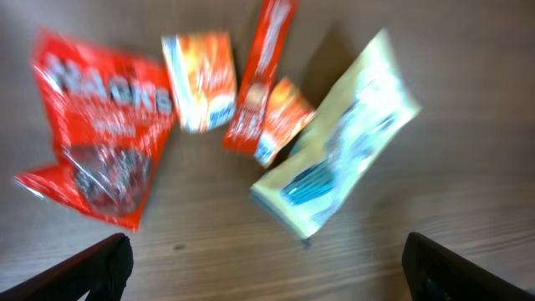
How long is the orange packet at (197, 53) from one end to the other?
=> 8.0 cm.
How wide is the orange packet at (197, 53) where the fingers would close on it?
=> 5.5 cm.
What's the camera's distance to the orange packet at (197, 53)?
=> 22.0 cm.
